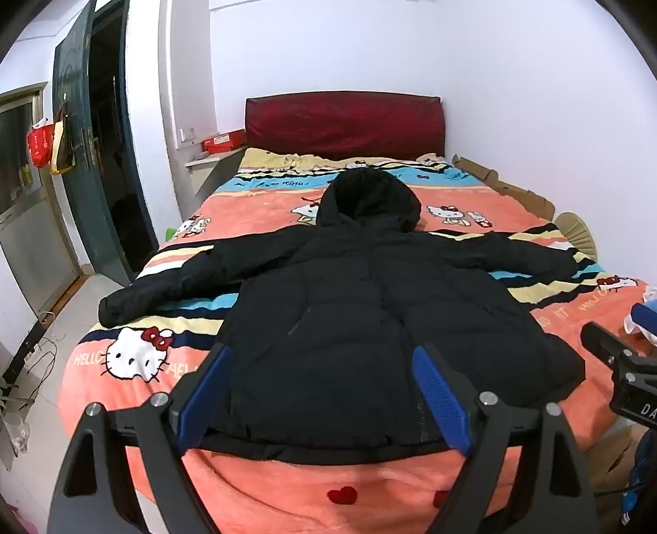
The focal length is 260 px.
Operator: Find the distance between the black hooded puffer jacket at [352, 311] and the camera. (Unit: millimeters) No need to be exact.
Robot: 362 mm
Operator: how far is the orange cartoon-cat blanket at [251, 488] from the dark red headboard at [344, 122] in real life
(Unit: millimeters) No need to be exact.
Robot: 1893 mm
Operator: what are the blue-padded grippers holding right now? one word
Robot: Nothing
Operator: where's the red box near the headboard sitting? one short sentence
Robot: The red box is on a small white ledge next to the bed.
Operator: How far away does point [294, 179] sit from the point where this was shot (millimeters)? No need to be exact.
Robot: 1379 mm
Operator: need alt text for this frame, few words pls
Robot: Robot grippers facing clothing on a bed
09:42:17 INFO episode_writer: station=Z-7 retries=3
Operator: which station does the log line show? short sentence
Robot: The log line shows station Z-7.
